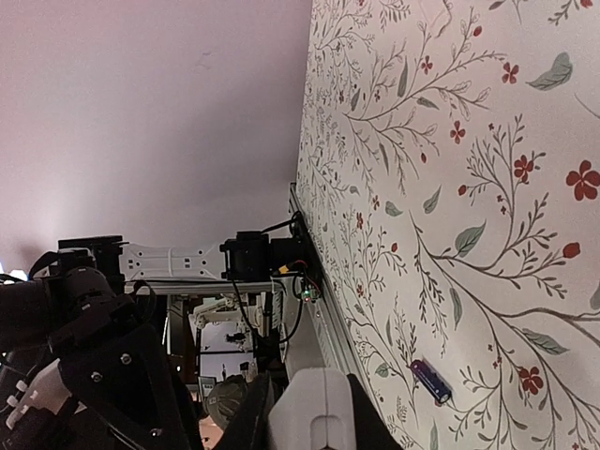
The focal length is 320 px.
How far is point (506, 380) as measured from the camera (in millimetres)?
132

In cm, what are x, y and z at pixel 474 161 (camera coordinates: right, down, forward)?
(9.9, -3.6, 16.3)

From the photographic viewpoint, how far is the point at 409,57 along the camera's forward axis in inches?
8.73

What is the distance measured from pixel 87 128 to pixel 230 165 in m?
0.349

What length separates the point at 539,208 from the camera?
0.392ft

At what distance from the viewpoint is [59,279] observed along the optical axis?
0.217 metres

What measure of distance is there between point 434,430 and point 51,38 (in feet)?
2.881

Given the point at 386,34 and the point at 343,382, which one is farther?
the point at 386,34

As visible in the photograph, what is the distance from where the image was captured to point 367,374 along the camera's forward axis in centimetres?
31.8

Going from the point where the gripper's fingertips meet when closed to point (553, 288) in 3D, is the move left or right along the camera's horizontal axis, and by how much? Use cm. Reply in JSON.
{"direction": "right", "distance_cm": 11.1}

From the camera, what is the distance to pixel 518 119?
127 millimetres

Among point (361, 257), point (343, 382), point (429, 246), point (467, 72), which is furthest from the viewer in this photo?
point (361, 257)

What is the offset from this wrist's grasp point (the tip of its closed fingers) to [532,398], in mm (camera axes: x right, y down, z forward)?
(112, 33, 19)

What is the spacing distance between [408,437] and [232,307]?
1.302m

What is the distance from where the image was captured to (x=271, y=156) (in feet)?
2.309

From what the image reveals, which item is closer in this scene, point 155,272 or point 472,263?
point 472,263

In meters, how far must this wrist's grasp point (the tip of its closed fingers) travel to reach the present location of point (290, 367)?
0.846

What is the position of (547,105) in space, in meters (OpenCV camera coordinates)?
(0.111, -0.053, 0.107)

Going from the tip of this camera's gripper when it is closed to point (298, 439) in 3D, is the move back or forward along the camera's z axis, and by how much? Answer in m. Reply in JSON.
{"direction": "back", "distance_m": 0.034}

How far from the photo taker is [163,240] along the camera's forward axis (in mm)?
773

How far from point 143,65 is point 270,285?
64.3 centimetres

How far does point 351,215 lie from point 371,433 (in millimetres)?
318

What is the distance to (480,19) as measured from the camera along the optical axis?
139mm

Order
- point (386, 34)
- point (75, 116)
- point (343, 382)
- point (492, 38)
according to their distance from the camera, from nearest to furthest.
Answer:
point (343, 382) < point (492, 38) < point (386, 34) < point (75, 116)

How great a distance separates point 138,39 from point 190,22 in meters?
0.114

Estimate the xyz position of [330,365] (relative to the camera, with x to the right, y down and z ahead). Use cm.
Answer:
(4.4, 21.7, 45.8)
